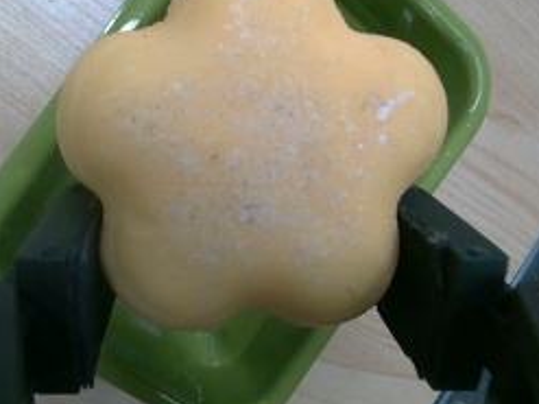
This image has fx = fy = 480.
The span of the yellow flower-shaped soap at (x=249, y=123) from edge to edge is 6 centimetres.
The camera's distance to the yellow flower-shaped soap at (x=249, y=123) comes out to 7 centimetres.
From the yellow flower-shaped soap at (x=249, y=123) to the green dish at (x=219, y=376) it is 9 centimetres.
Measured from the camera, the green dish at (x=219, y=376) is 14 centimetres away.
